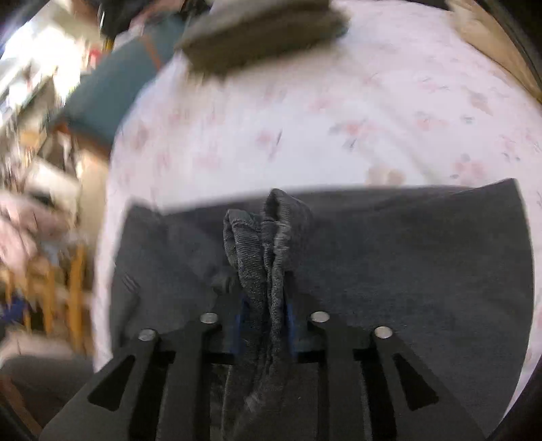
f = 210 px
70 millimetres: is the spot at <237, 221> farther than that from the camera?
Yes.
100 millimetres: is the spot at <326, 77> farther than that from the camera?
Yes.
400 millimetres: is the spot at <386, 144> farther than that from the camera?
No.
